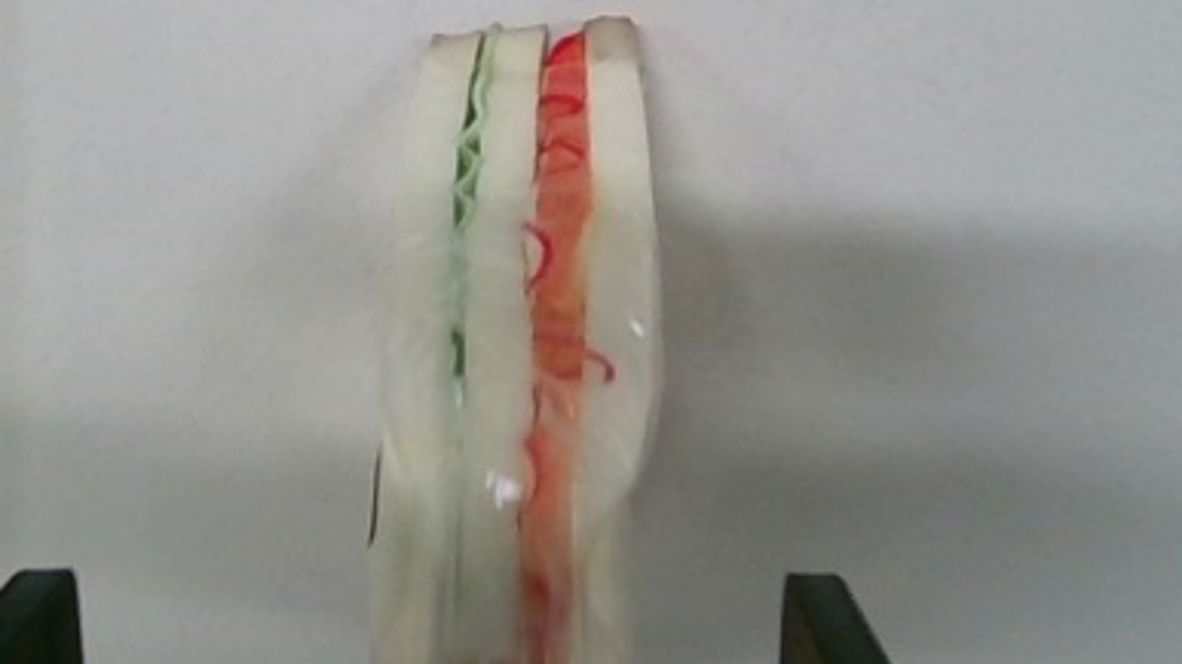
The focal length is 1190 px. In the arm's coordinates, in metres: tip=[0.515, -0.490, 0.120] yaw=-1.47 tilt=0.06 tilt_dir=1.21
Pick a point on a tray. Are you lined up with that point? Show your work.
Tray: pixel (1073, 224)
Spot straight below the gripper: (466, 491)
Gap right in the image ~ 0.128 m
Gap up in the image ~ 0.033 m
Image right, in the arm's axes = (cos(yaw), sin(yaw)) = (cos(-1.47), sin(-1.47)) = (0.101, -0.995)
Image up, in the arm's axes = (-sin(yaw), cos(yaw)) = (0.995, 0.101)
Move = gap right * image right + gap up * image up = 0.128 * (0.101, -0.995) + 0.033 * (0.995, 0.101) = (0.046, -0.124) m
Target = tip + move = (0.515, -0.490) + (0.046, -0.124) = (0.561, -0.614) m
Length of the move = sqrt(0.046**2 + (-0.124)**2) = 0.132 m
Lined up (within 0.02 m)? 0.132 >= 0.02, so no
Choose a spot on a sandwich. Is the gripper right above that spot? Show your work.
Sandwich: pixel (522, 377)
Spot straight below the gripper: (466, 491)
Gap right in the image ~ 0.009 m
Gap up in the image ~ 0.017 m
Image right, in the arm's axes = (cos(yaw), sin(yaw)) = (cos(-1.47), sin(-1.47)) = (0.101, -0.995)
Image up, in the arm's axes = (-sin(yaw), cos(yaw)) = (0.995, 0.101)
Move = gap right * image right + gap up * image up = 0.009 * (0.101, -0.995) + 0.017 * (0.995, 0.101) = (0.018, -0.007) m
Target = tip + move = (0.515, -0.490) + (0.018, -0.007) = (0.533, -0.497) m
Length of the move = sqrt(0.018**2 + (-0.007)**2) = 0.019 m
Lined up (within 0.02 m)? 0.019 < 0.02, so yes
